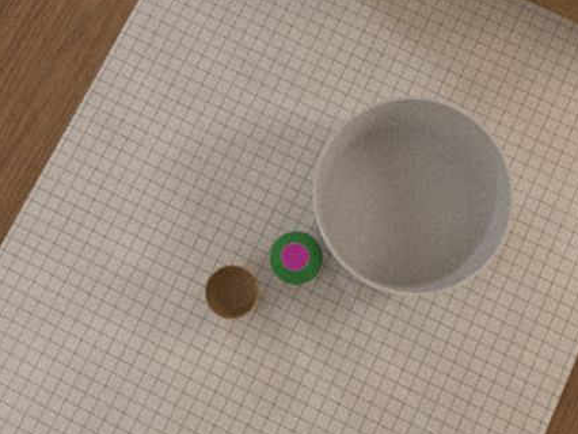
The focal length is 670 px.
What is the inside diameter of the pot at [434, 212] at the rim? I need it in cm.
approximately 22.3 cm
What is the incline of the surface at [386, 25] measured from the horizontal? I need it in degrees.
approximately 0°
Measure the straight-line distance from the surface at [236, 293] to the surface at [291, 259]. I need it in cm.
approximately 15.5 cm
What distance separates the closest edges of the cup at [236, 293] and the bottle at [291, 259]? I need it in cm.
approximately 2.5 cm
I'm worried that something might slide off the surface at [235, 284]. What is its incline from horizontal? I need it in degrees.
approximately 0°
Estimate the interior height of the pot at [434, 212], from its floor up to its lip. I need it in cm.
approximately 11.3 cm
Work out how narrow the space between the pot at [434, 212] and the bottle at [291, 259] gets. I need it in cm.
approximately 0.7 cm
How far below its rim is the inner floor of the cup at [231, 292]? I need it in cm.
approximately 5.4 cm
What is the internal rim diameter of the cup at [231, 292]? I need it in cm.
approximately 6.2 cm
